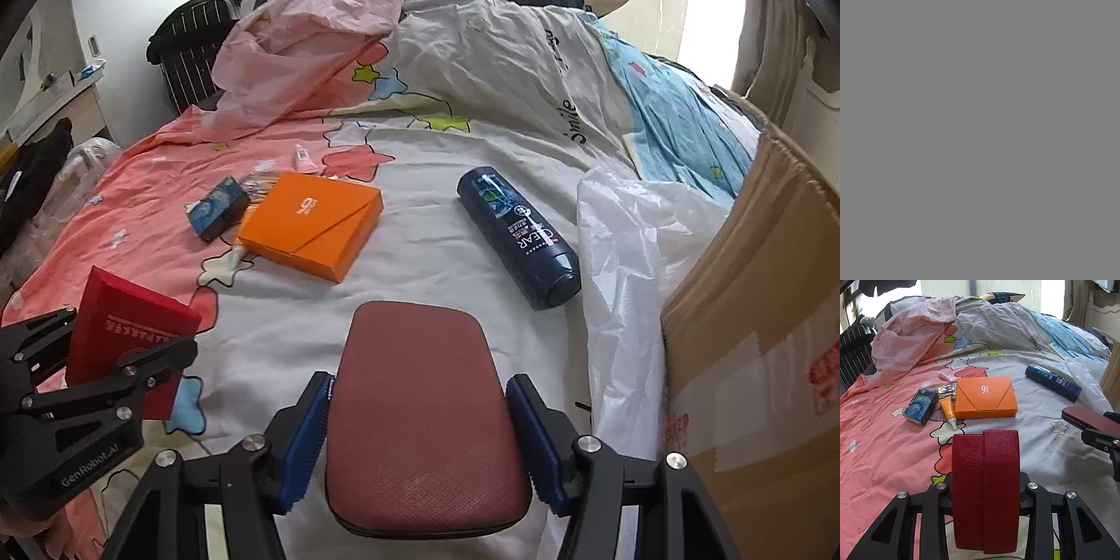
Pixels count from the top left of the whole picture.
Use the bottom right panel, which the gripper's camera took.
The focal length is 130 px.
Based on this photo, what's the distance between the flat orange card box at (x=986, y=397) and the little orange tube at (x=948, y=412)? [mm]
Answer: 67
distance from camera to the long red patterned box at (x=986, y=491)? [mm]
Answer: 59
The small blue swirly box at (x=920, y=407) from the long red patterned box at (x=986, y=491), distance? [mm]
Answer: 198
